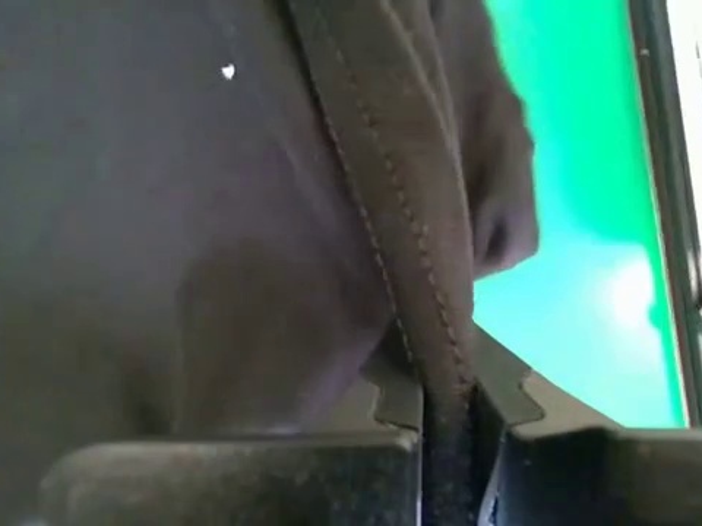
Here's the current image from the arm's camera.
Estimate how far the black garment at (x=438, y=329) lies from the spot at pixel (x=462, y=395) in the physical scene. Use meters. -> 0.012
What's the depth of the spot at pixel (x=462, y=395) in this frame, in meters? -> 0.074
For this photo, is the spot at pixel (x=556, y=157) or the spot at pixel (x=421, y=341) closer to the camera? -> spot at pixel (x=421, y=341)
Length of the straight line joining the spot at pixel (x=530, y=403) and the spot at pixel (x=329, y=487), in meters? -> 0.038
